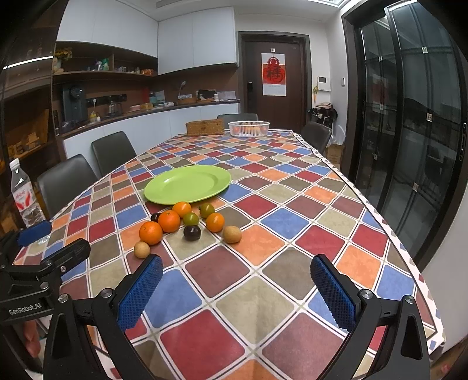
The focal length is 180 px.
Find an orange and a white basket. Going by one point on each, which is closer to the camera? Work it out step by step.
Orange: pixel (150, 234), depth ≈ 25.6 cm
White basket: pixel (252, 128), depth ≈ 99.4 cm
Compare the depths: 25.6 < 99.4
Answer: orange
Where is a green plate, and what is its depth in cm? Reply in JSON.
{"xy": [195, 182], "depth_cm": 46.3}
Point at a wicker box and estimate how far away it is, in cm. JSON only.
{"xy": [205, 127], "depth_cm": 112.2}
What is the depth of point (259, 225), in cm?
31.2
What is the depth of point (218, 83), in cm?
203.3
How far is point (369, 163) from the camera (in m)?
1.470
